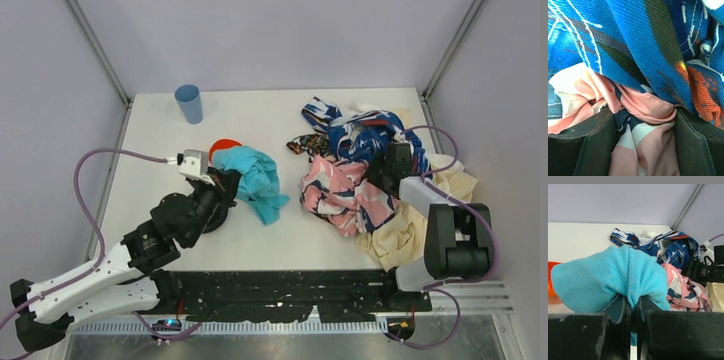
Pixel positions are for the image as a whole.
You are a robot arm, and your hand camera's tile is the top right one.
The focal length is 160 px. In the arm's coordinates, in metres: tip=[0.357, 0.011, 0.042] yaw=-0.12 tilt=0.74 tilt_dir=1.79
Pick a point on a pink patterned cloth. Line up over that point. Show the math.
Pink patterned cloth: at (649, 146)
Spot straight below the gripper: (647, 103)
Offset right in the image ≈ 0.017 m
Offset up in the image ≈ -0.013 m
Image right, in the arm's axes = (cos(yaw), sin(yaw)) = (cos(-0.12), sin(-0.12)) = (0.993, -0.120)
Image up, in the arm's axes = (-sin(yaw), cos(yaw)) = (0.120, 0.993)
Move = offset right * image right + offset up * image up = 0.017 * (0.993, -0.120) + (-0.013) * (0.120, 0.993) = (0.015, -0.015) m
Goal = tip + move = (0.357, 0.011) + (0.015, -0.015) = (0.372, -0.004) m
Distance to move = sqrt(0.015^2 + (-0.015)^2) = 0.021 m
Lined up already (within 0.02 m)? 0.021 >= 0.02, so no
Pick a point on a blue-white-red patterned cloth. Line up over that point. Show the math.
Blue-white-red patterned cloth: at (641, 38)
Spot straight below the gripper: (647, 103)
Offset right in the image ≈ 0.022 m, ignoring height (the point only appears left of the landing spot because of the viewpoint)
Offset up in the image ≈ 0.051 m
Image right, in the arm's axes = (cos(yaw), sin(yaw)) = (cos(-0.12), sin(-0.12)) = (0.993, -0.120)
Image up, in the arm's axes = (-sin(yaw), cos(yaw)) = (0.120, 0.993)
Move = offset right * image right + offset up * image up = 0.022 * (0.993, -0.120) + 0.051 * (0.120, 0.993) = (0.028, 0.048) m
Goal = tip + move = (0.357, 0.011) + (0.028, 0.048) = (0.385, 0.059) m
Distance to move = sqrt(0.028^2 + 0.048^2) = 0.056 m
Lined up already (within 0.02 m)? 0.056 >= 0.02, so no
